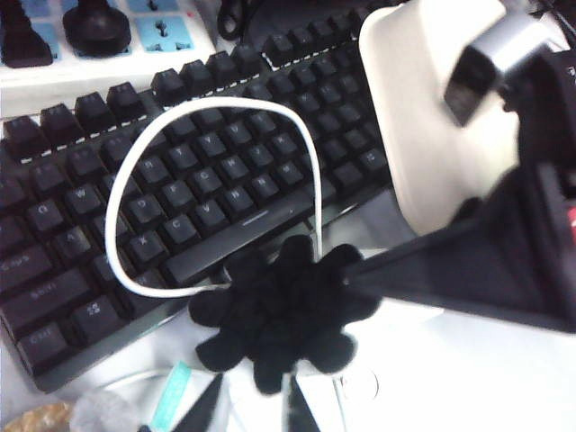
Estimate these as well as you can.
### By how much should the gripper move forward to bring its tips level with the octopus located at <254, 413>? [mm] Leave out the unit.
79

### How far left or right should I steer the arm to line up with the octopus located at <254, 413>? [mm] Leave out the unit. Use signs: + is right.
-14

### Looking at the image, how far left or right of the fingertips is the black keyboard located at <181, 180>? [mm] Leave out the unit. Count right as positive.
-57

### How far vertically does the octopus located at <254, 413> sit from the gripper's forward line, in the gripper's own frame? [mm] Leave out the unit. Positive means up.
-123

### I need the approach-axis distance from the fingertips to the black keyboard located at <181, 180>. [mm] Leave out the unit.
148

